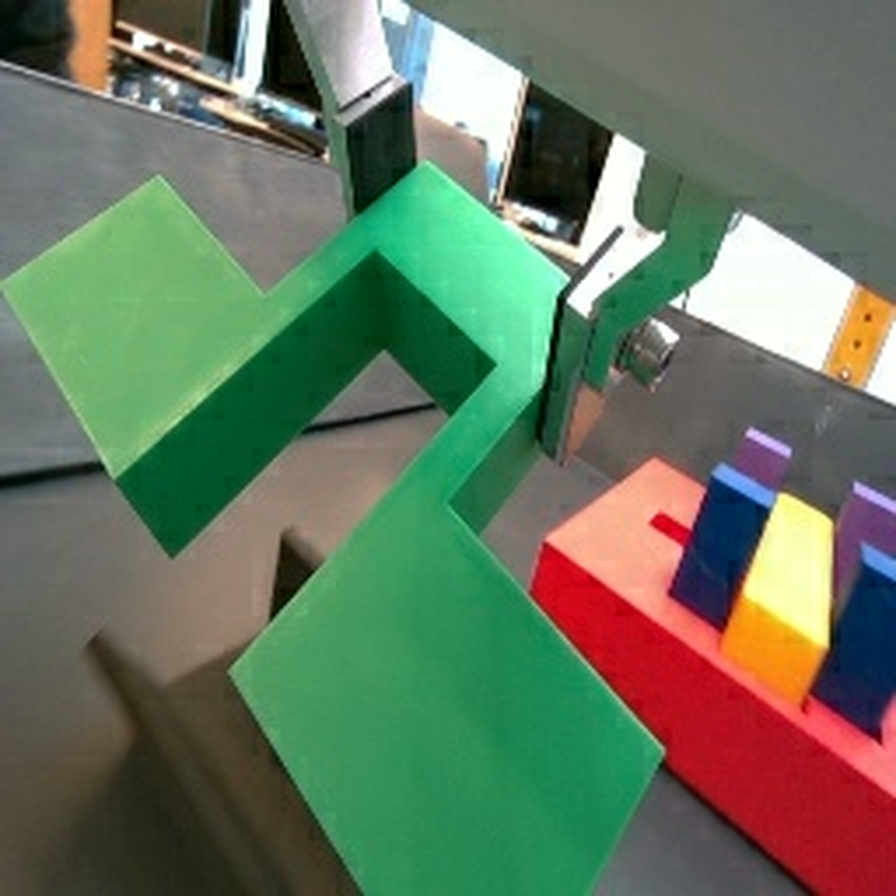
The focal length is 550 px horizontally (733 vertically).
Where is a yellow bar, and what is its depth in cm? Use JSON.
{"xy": [778, 628], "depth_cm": 25.4}
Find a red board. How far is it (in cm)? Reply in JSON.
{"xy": [806, 785], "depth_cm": 24.1}
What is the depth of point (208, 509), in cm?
13.2
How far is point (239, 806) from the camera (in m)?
0.19
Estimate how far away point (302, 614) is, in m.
0.10
